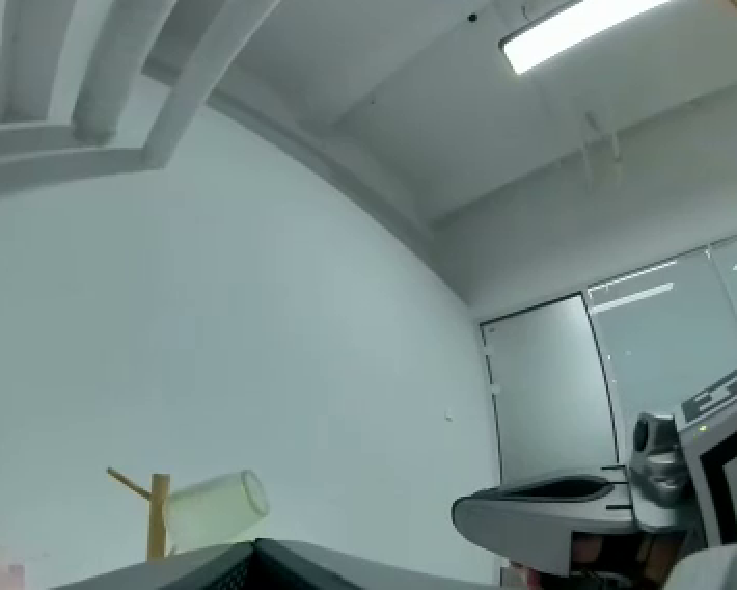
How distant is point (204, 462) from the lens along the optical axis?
0.60 m

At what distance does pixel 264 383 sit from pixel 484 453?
6.696 feet

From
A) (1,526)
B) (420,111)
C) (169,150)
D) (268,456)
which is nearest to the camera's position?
(1,526)

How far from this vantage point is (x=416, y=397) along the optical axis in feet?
5.21

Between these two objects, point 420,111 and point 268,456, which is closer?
point 268,456

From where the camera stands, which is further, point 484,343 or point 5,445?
point 484,343

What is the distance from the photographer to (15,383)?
1.111 ft

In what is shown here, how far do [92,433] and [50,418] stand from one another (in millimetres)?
94

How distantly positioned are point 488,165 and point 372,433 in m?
2.73

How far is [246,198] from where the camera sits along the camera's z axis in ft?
3.72

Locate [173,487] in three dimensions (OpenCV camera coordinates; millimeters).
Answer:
(-421, 424, 516)

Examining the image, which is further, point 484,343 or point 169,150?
point 484,343

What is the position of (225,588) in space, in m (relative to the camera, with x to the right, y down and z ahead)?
(-0.035, 0.082, 0.057)

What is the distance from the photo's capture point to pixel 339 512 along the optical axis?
0.90 metres

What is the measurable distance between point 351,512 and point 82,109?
5.070 ft

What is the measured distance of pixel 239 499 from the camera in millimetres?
236

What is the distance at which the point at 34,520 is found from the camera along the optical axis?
0.25m

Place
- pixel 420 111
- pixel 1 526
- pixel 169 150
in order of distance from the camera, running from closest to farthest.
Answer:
pixel 1 526 → pixel 169 150 → pixel 420 111

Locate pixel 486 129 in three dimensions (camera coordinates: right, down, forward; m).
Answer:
(1.017, -1.371, 2.674)

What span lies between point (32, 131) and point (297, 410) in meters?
1.19

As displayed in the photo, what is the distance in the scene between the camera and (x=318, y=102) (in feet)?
6.79

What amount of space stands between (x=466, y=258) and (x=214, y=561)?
11.274ft

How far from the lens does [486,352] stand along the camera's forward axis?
2921mm
